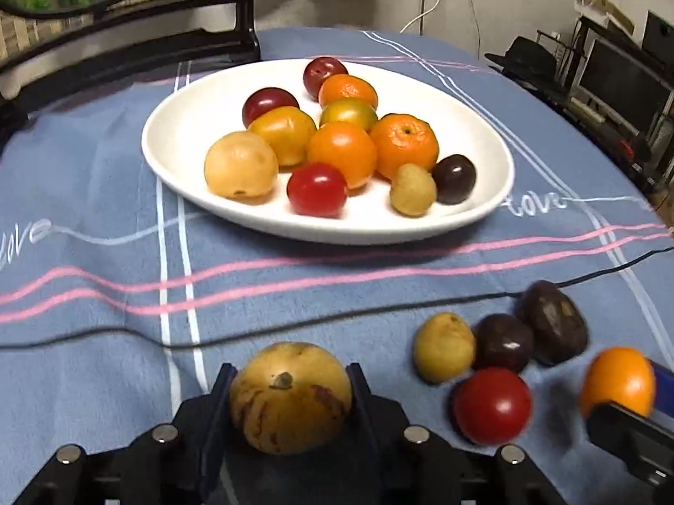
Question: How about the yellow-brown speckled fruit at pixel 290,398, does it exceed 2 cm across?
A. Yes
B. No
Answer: A

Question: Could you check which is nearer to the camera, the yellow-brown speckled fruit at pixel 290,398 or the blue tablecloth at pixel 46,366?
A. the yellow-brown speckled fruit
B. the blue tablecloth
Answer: A

